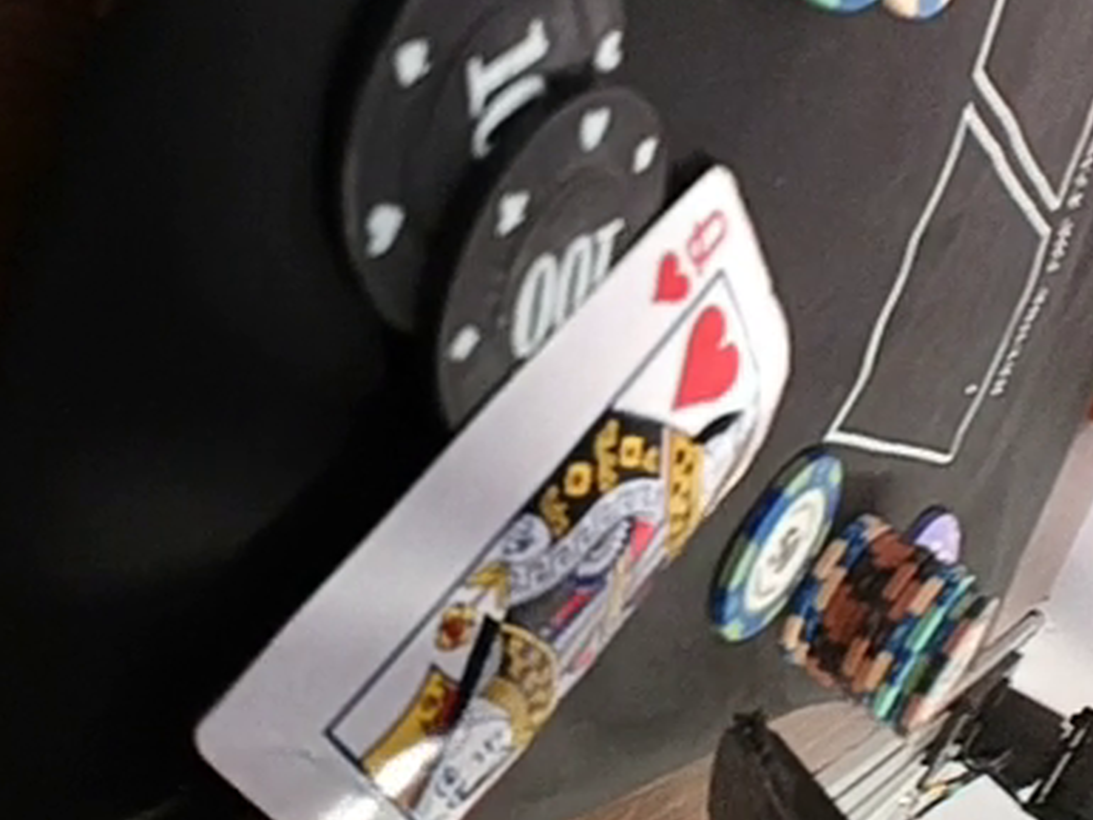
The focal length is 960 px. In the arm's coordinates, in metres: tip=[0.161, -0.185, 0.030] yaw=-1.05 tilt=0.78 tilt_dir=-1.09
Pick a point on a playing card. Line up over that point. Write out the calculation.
Playing card: at (435, 654)
Going straight down, the gripper lands at: (473, 729)
Error right in the image ≈ -0.004 m
Error up in the image ≈ 0.015 m
Image right, in the arm's axes = (cos(yaw), sin(yaw)) = (cos(-1.05), sin(-1.05)) = (0.498, -0.867)
Image up, in the arm's axes = (-sin(yaw), cos(yaw)) = (0.867, 0.498)
Move = error right × image right + error up × image up = -0.004 × (0.498, -0.867) + 0.015 × (0.867, 0.498) = (0.011, 0.011) m
New position = tip + move = (0.161, -0.185) + (0.011, 0.011) = (0.172, -0.174) m
Length of the move = √(0.011² + 0.011²) = 0.016 m
Lined up to begin with (within 0.02 m)? 0.016 < 0.02, so yes
